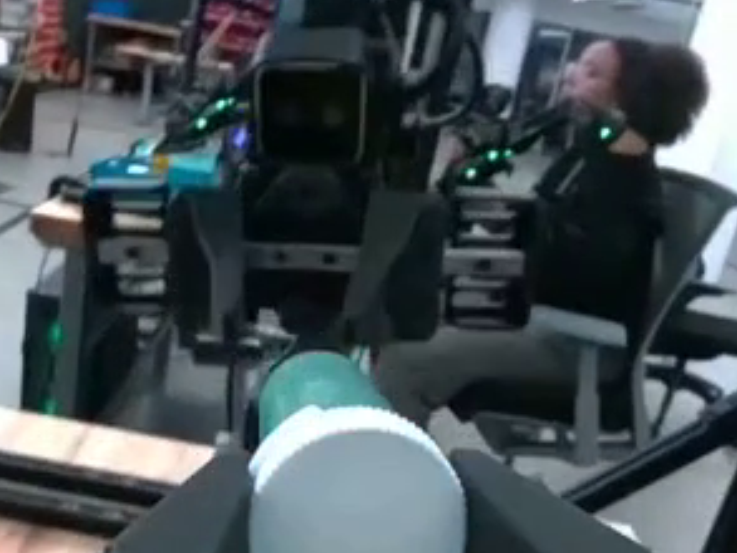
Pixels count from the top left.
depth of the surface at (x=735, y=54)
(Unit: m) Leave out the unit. 4.80
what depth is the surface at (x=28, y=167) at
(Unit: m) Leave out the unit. 5.20
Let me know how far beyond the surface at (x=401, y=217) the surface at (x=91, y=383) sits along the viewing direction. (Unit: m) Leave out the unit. 1.77
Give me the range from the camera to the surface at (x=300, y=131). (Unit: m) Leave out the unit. 0.33
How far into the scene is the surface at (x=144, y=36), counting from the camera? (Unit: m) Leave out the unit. 5.13
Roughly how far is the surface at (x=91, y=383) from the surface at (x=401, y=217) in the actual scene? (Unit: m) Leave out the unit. 1.95
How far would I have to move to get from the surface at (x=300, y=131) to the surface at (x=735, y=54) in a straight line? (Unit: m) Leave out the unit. 5.04
